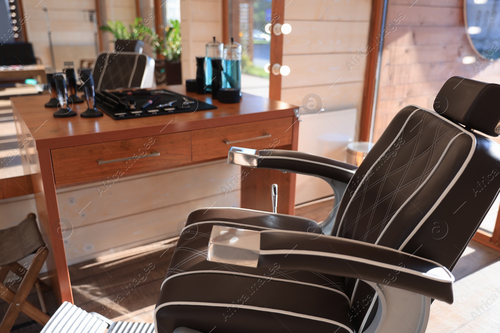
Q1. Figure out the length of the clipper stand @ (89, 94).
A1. 0.2m

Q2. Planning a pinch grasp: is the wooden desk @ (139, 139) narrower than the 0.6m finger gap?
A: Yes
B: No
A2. B

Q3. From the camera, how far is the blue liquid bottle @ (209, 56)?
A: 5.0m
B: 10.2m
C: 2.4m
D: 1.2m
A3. C

